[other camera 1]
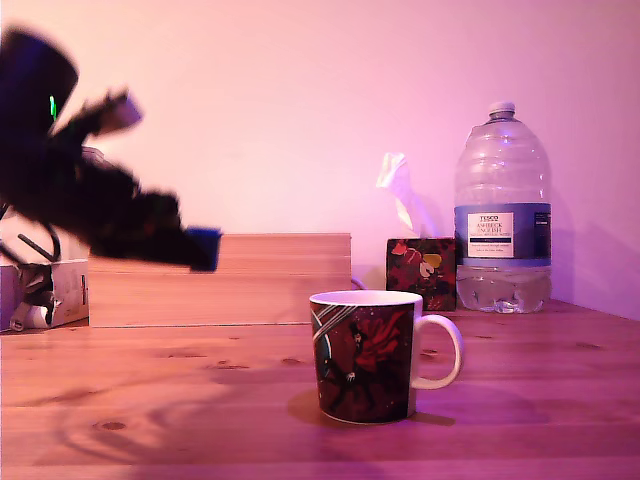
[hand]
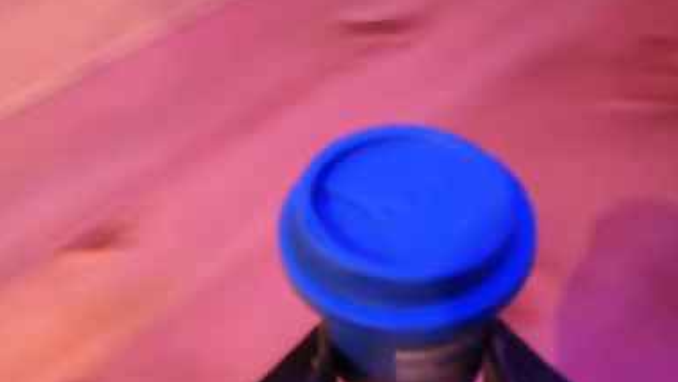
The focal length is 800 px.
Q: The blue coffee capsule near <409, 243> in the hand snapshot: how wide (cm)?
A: 3.2
